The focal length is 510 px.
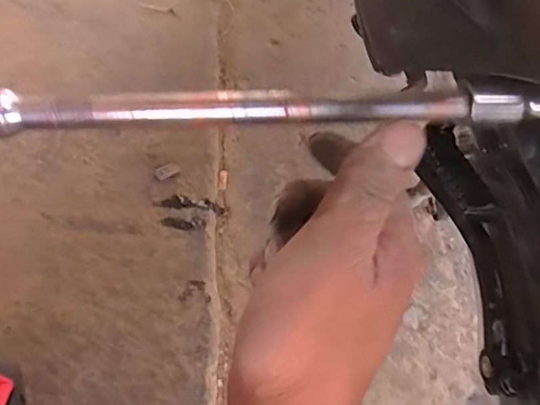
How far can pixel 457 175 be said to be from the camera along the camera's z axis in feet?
1.005

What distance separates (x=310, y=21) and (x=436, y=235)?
45.8 cm

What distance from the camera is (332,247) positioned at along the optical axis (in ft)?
0.606

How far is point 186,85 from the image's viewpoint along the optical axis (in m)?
0.785

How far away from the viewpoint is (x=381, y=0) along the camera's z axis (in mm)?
317

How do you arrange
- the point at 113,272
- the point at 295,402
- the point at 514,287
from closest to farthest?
the point at 295,402
the point at 514,287
the point at 113,272

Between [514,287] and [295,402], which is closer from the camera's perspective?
[295,402]

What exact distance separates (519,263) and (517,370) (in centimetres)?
5.7

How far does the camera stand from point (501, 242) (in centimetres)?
29.6

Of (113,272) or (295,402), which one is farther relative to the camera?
(113,272)

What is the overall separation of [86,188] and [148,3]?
393 millimetres

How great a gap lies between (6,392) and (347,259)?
23.8cm

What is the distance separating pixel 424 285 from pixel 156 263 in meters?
0.322

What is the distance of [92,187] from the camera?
0.671 meters

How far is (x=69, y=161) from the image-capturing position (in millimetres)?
697

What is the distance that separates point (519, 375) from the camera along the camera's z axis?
27.3cm

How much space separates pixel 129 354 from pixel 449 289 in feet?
1.237

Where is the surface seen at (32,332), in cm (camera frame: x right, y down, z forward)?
(-26.4, 14.4, 56.5)

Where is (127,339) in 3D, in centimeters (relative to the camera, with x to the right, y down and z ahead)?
(-15.6, 15.0, 56.0)

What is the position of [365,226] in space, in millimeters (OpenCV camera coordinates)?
(35, 9, 187)

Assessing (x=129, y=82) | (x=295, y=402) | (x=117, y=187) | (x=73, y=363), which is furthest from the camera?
(x=129, y=82)

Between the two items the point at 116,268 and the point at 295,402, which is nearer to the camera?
the point at 295,402

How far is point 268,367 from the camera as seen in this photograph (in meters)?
0.182
